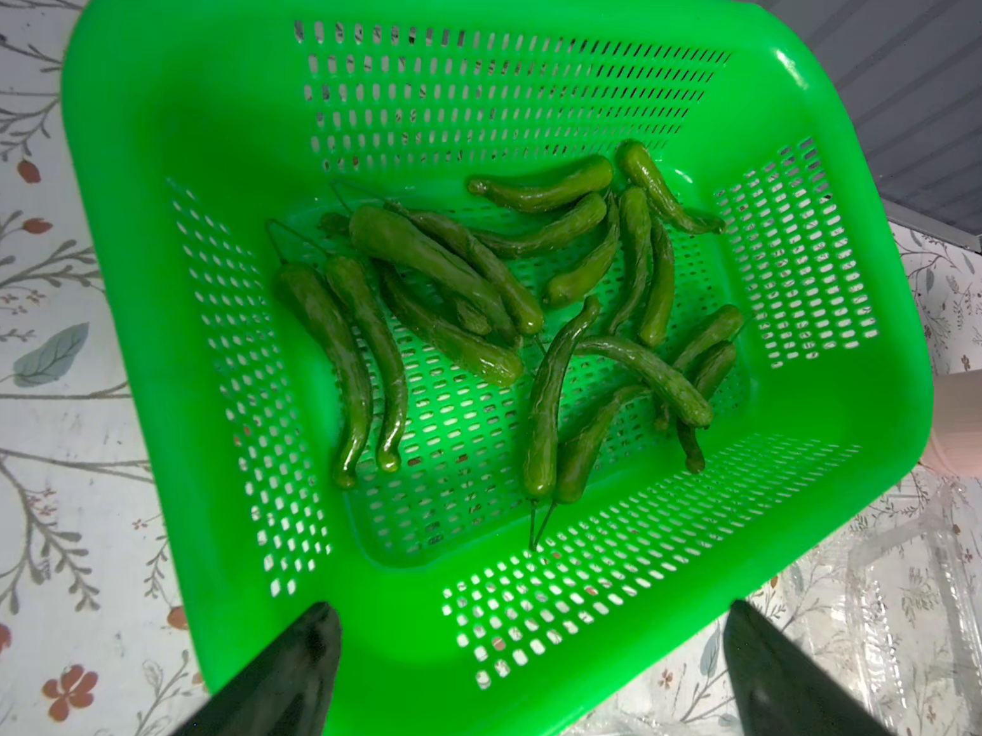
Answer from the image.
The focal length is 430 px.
the green basket at <116, 198> along-axis offset from the fingertips (inches): 2.4
the green basket at <116, 198> sideways distance from gripper (inches): 4.4 to the left
